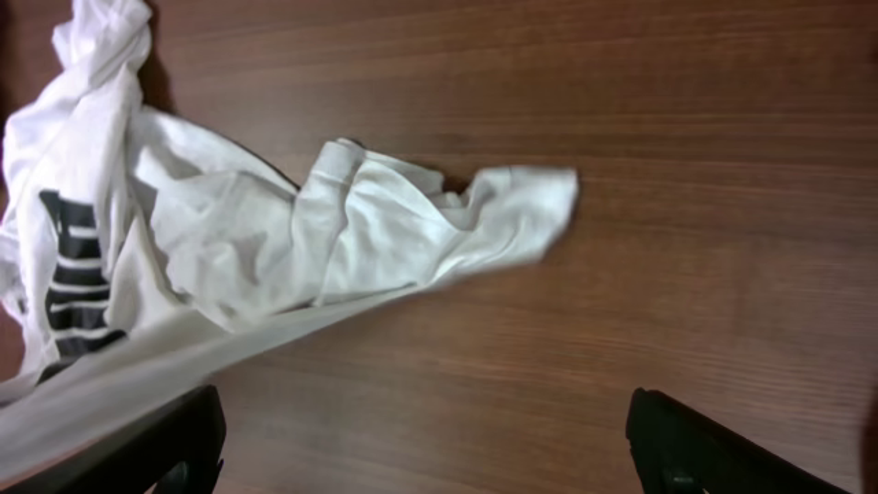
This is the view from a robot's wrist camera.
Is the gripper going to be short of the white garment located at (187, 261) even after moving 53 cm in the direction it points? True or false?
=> false
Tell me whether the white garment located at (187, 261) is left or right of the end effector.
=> left
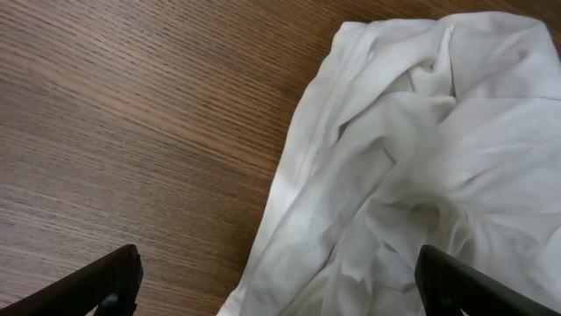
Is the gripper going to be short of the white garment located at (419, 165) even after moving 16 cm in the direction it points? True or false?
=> false
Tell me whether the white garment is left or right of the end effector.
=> right
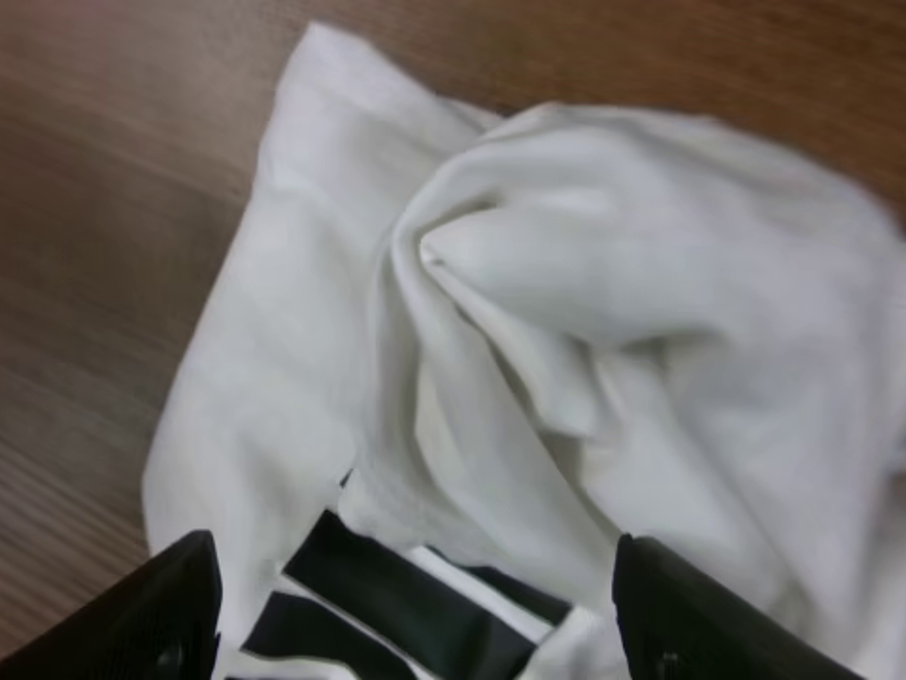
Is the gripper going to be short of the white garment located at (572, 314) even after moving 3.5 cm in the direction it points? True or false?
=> true
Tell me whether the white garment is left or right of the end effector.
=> right
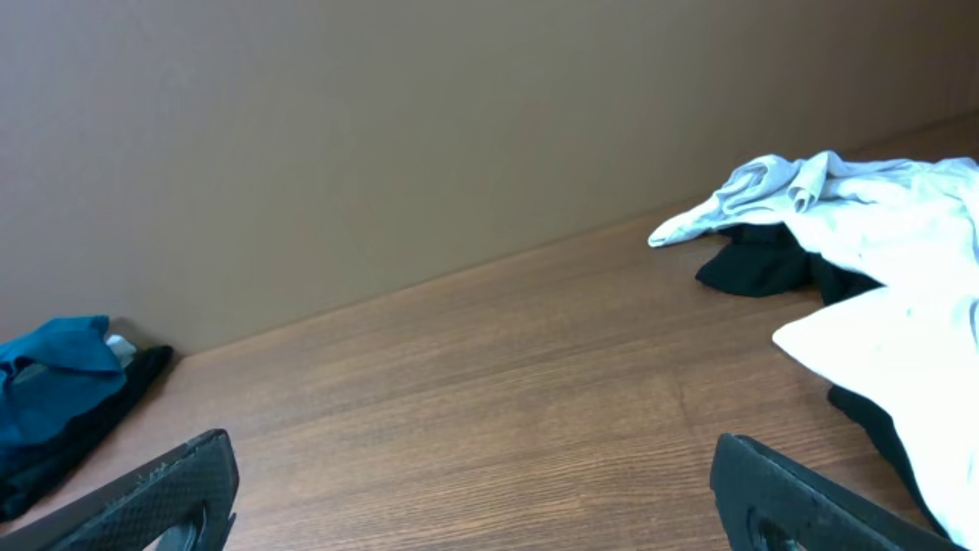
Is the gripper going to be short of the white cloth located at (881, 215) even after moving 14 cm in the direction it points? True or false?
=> true
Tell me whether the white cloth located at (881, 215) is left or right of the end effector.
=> right
